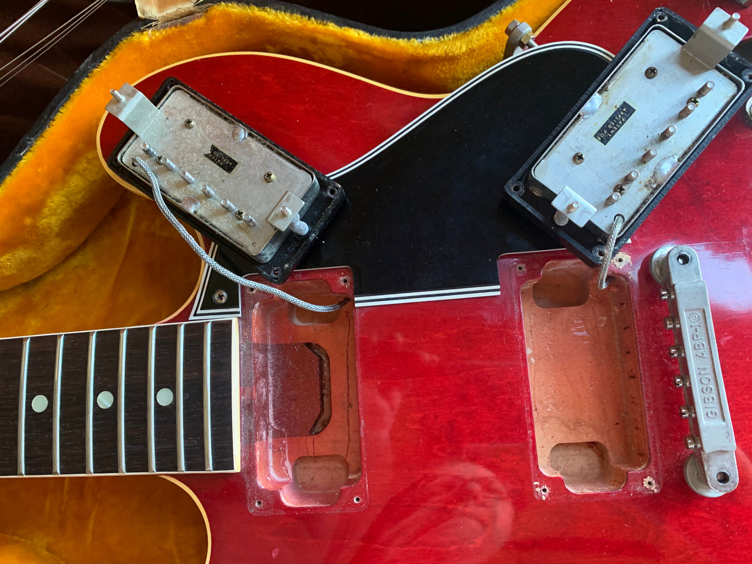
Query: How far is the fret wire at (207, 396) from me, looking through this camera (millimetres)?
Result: 254 mm.
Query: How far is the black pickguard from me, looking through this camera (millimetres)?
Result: 256 mm.
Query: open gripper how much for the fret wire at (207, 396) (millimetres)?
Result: 2 mm.
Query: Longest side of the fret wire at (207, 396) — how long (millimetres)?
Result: 54 mm.
